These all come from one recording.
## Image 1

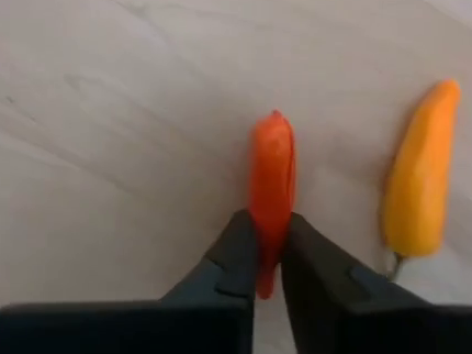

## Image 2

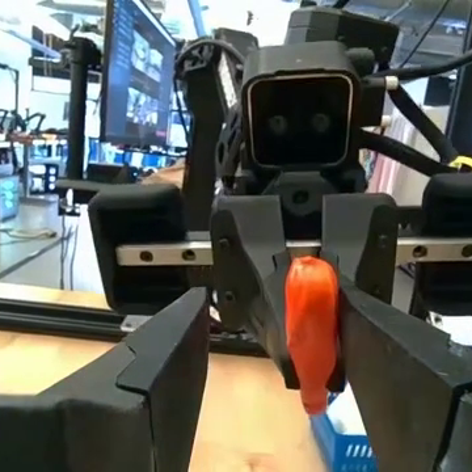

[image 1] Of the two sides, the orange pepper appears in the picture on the right.
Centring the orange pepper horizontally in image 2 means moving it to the left.
